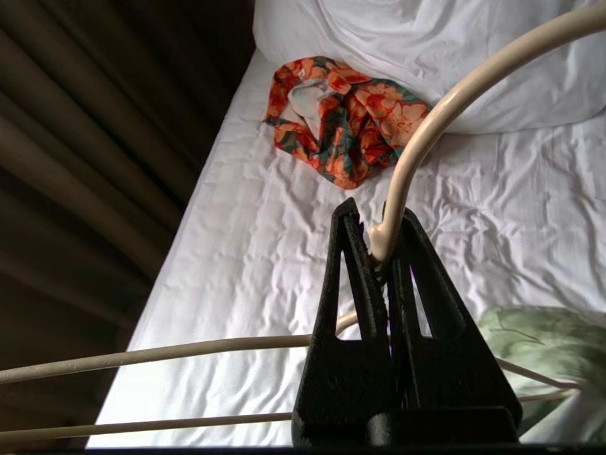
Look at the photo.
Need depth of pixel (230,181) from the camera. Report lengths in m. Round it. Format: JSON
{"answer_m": 0.98}
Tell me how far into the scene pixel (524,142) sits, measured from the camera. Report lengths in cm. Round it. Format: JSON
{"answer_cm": 74}
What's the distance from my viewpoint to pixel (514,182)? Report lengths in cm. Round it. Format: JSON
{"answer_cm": 70}
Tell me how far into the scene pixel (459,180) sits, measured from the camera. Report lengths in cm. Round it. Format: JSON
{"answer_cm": 76}
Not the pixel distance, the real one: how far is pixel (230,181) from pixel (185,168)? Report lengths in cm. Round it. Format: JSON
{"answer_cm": 81}
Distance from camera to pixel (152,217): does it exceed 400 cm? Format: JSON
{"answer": false}
